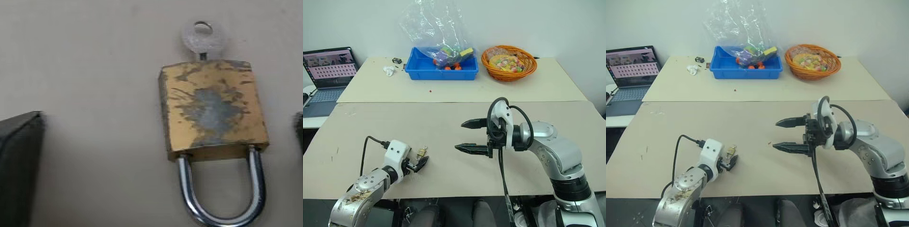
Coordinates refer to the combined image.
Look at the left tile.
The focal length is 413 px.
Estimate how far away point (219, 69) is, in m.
0.104
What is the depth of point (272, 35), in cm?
11.9
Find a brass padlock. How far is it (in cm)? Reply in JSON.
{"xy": [213, 109], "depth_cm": 10.0}
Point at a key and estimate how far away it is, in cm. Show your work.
Pixel: (202, 41)
Edge pixels: (183, 38), (225, 42)
Span in pixels = √((225 − 183)² + (42 − 38)²) = 42 px
Real span ≈ 1.2 cm
Depth = focal length × real span ÷ span in pixels = 413 × 1.2 ÷ 42 = 11.8 cm
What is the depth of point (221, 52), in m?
0.116
